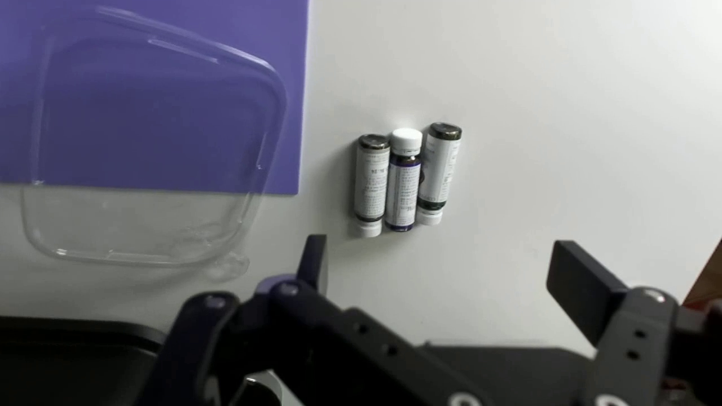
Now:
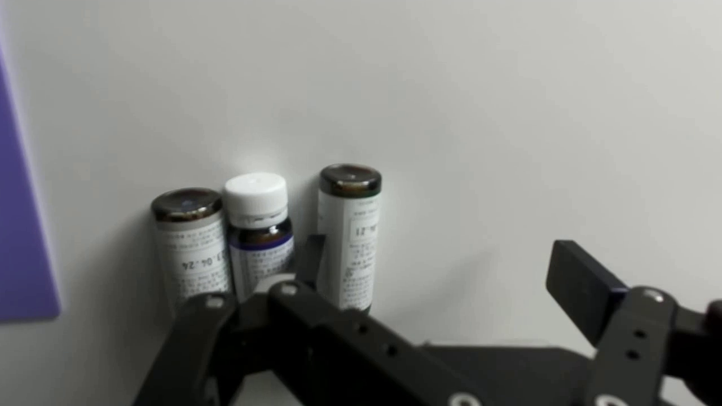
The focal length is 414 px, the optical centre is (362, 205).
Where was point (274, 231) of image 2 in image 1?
[413, 158]
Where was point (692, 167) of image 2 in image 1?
[652, 143]
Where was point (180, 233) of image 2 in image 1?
[373, 155]
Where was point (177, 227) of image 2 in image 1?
[373, 151]
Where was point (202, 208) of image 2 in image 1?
[382, 144]
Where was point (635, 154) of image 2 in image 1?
[615, 132]
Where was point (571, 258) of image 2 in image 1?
on the gripper
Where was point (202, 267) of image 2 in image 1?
[379, 173]
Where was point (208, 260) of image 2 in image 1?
[383, 170]
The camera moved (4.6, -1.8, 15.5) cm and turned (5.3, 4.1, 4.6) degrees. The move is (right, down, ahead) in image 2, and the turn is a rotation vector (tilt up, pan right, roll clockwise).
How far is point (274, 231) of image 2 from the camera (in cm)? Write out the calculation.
Same point in image 1: (413, 158)
Lens distortion: small
Without the rotation = (413, 158) rotated by (-5.3, -4.1, -4.6) degrees = (381, 194)
Shift in x = 381 - 274 = 107 px
Pixels from centre = 381 - 362 = 19 px
Depth = (focal length * move right - pixels from centre * move ahead) / shift = (414 * 4.6 - 19 * 15.5) / 107 = (1904.4 - 294.5) / 107 = 1609.9 / 107 = 15.0 cm
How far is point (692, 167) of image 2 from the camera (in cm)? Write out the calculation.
Same point in image 1: (652, 143)
Lens distortion: small
Without the rotation = (652, 143) rotated by (-5.3, -4.1, -4.6) degrees = (603, 163)
Shift in x = 603 - 692 = -89 px
Pixels from centre = 603 - 362 = 241 px
Depth = (focal length * move right - pixels from centre * move ahead) / shift = (414 * 4.6 - 241 * 15.5) / (-89) = (1904.4 - 3735.5) / (-89) = -1831.1 / (-89) = 20.6 cm
